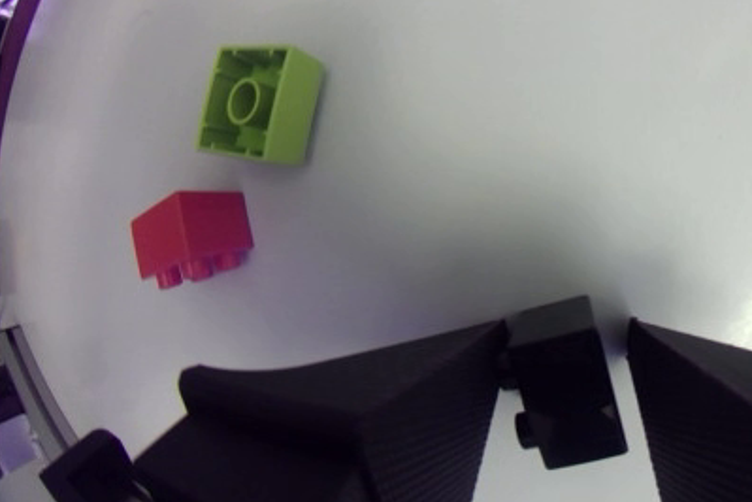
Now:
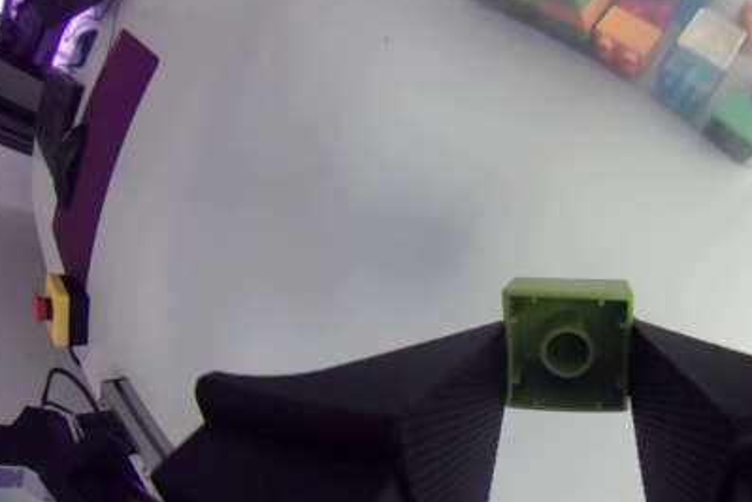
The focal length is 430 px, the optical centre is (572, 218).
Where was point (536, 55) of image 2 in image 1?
out of view
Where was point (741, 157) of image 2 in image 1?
out of view
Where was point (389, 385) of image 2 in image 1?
on the gripper
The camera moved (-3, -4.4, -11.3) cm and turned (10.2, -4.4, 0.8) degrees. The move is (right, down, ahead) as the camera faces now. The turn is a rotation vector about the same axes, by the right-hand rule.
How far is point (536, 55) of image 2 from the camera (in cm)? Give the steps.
Same point in image 1: out of view, so can't triangulate
Depth by eye ≈ 25.3 cm
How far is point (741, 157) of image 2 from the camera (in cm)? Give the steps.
Same point in image 1: out of view, so can't triangulate
Depth by eye ≈ 22.5 cm
